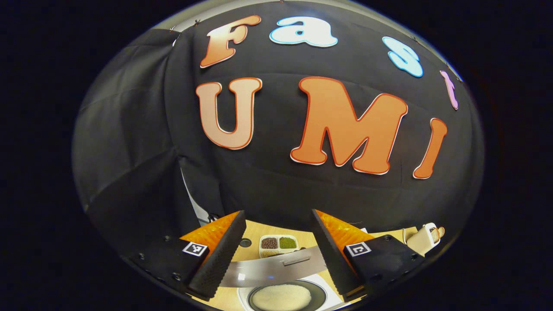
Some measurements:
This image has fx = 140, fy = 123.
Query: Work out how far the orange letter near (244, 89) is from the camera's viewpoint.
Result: 0.386m from the camera.
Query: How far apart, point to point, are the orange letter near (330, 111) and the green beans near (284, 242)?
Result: Best guess: 0.571m.
